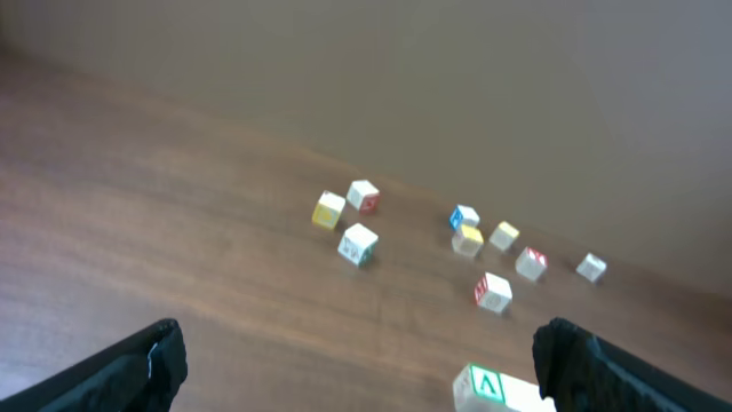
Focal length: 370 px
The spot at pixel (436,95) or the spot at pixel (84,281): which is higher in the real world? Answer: The spot at pixel (436,95)
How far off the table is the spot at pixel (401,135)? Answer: 3.0 inches
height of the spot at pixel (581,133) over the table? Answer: 7.3 inches
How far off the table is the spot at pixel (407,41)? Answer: 8.3 inches
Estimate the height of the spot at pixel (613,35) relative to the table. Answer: 12.7 inches
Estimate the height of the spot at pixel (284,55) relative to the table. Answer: 5.1 inches
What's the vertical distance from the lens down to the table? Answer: 10.1 inches
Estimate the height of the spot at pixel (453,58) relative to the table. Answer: 8.4 inches
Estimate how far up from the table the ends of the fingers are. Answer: 7.3 inches
